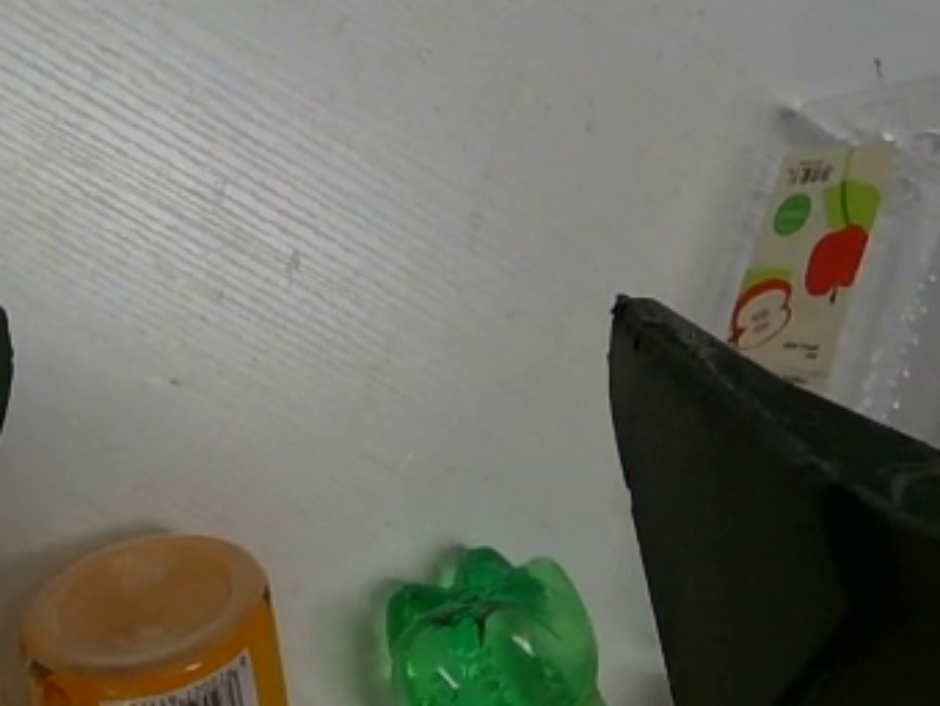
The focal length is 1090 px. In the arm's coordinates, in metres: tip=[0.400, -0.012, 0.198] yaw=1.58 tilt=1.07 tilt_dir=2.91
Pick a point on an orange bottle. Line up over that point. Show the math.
Orange bottle: at (152, 635)
Spot straight below the gripper: (82, 329)
Offset right in the image ≈ 0.010 m
Offset up in the image ≈ -0.073 m
Image right, in the arm's axes = (cos(yaw), sin(yaw)) = (cos(1.58), sin(1.58)) = (-0.009, 1.000)
Image up, in the arm's axes = (-sin(yaw), cos(yaw)) = (-1.000, -0.009)
Move = offset right · image right + offset up · image up = 0.010 · (-0.009, 1.000) + (-0.073) · (-1.000, -0.009) = (0.073, 0.011) m
New position = tip + move = (0.400, -0.012) + (0.073, 0.011) = (0.473, -0.001) m
Length of the move = √(0.073² + 0.011²) = 0.074 m
Already lined up (within 0.02 m)? 0.074 ≥ 0.02, so no
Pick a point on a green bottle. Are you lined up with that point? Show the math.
Green bottle: at (494, 643)
Spot straight below the gripper: (82, 329)
Offset right in the image ≈ 0.111 m
Offset up in the image ≈ -0.088 m
Image right, in the arm's axes = (cos(yaw), sin(yaw)) = (cos(1.58), sin(1.58)) = (-0.009, 1.000)
Image up, in the arm's axes = (-sin(yaw), cos(yaw)) = (-1.000, -0.009)
Move = offset right · image right + offset up · image up = 0.111 · (-0.009, 1.000) + (-0.088) · (-1.000, -0.009) = (0.087, 0.112) m
New position = tip + move = (0.400, -0.012) + (0.087, 0.112) = (0.487, 0.100) m
Length of the move = √(0.087² + 0.112²) = 0.142 m
Lined up (within 0.02 m)? 0.142 ≥ 0.02, so no
